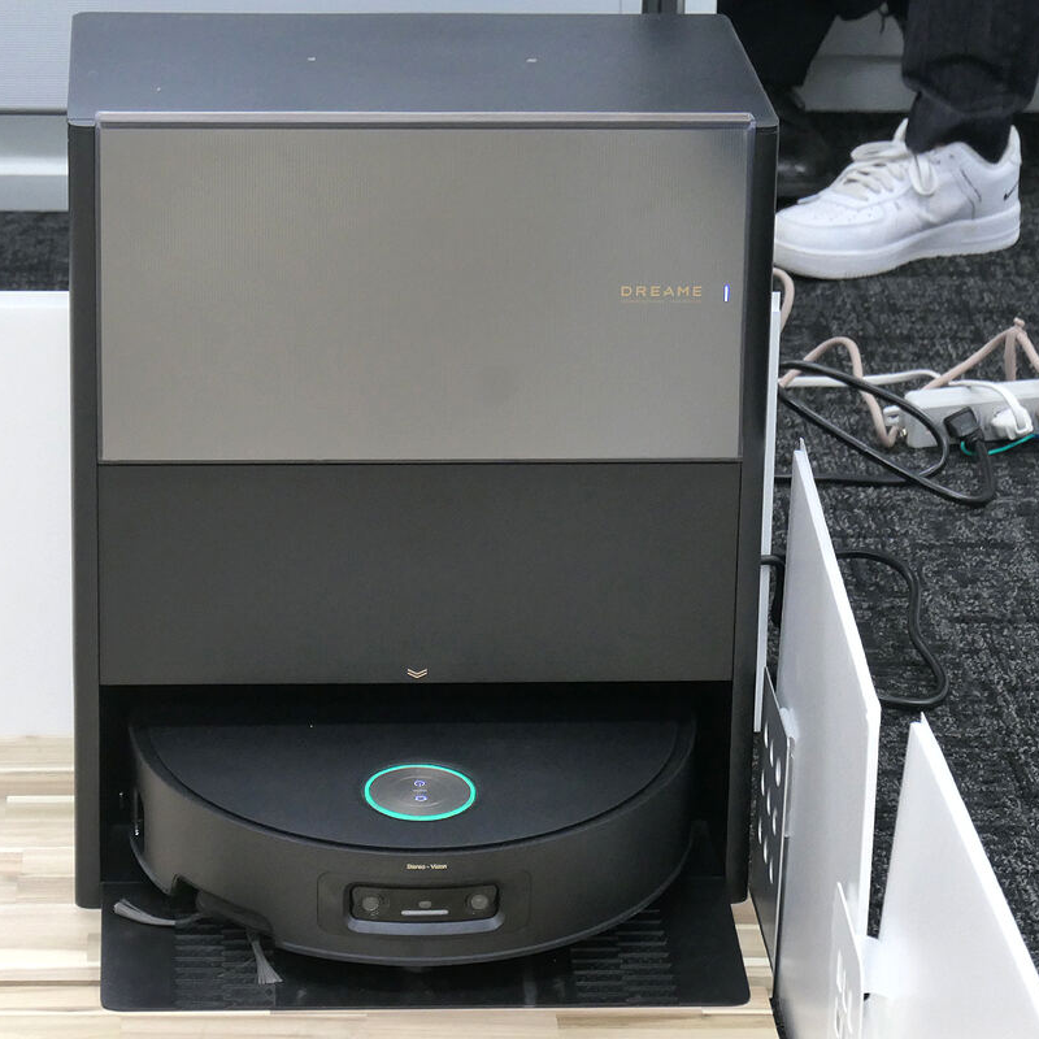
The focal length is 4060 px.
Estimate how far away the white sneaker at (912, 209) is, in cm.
391.5
